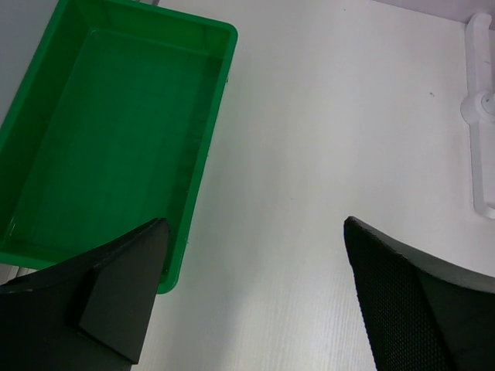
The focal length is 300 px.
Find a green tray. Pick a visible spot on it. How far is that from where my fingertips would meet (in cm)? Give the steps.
Where the fingertips would meet: at (253, 224), depth ≈ 14.9 cm
Green tray: at (107, 129), depth ≈ 43.0 cm
Ahead = object depth − fingertip depth = 43.0 − 14.9 = 28.1 cm
Right of the fingertips ≈ -20.7 cm
Down from the fingertips ≈ -10.0 cm
Total distance = √(ahead² + right² + down²) = √(28.1² + (-20.7)² + (-10.0)²) = 36.3 cm
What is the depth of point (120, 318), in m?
0.099
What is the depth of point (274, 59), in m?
0.490
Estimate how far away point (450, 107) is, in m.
0.503
